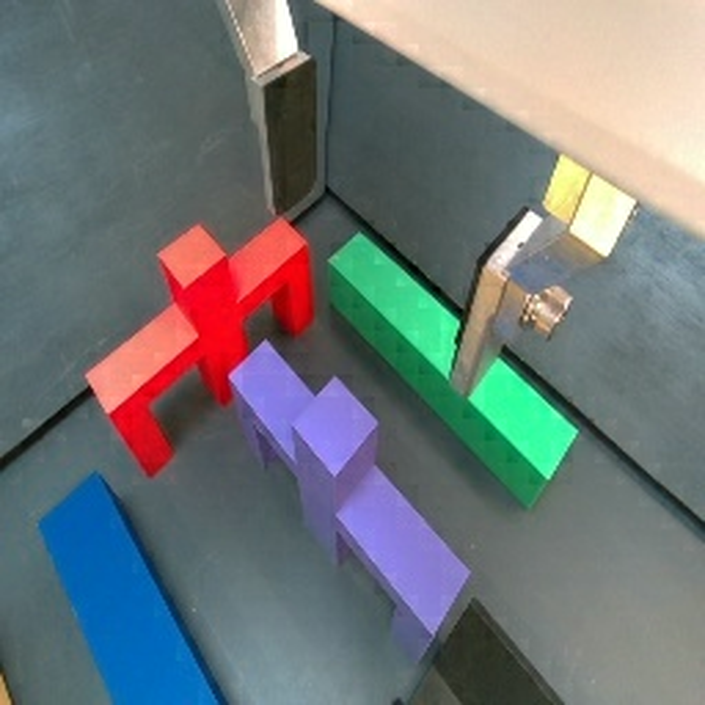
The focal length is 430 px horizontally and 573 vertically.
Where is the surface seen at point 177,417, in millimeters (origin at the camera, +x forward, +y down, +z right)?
(325, 35, -126)

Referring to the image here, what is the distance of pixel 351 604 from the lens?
0.27 meters

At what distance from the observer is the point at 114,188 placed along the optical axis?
329mm

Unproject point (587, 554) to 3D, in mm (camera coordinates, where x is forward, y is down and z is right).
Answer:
(278, 97, 159)

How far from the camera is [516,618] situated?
26.1cm

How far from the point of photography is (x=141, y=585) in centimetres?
23.5

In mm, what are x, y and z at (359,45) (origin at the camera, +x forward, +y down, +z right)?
(414, -225, 15)

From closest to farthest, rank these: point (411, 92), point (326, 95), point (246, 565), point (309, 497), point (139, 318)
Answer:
1. point (309, 497)
2. point (246, 565)
3. point (139, 318)
4. point (411, 92)
5. point (326, 95)

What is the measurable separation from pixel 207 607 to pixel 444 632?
0.476 ft

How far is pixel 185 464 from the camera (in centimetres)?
30.8

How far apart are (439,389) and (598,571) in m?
0.13

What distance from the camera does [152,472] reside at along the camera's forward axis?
0.30 m

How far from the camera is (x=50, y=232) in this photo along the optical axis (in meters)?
0.31

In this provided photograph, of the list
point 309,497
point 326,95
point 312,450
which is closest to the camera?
point 312,450

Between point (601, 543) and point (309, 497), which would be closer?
point (309, 497)

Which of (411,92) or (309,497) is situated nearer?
(309,497)

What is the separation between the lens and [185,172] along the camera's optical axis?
359 millimetres

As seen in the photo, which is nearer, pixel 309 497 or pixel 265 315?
pixel 309 497

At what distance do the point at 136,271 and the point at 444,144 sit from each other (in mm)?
269

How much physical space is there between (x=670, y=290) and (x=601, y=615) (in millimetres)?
166

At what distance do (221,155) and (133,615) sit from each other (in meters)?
0.28

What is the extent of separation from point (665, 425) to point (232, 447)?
0.983ft

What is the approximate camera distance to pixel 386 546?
0.21 m
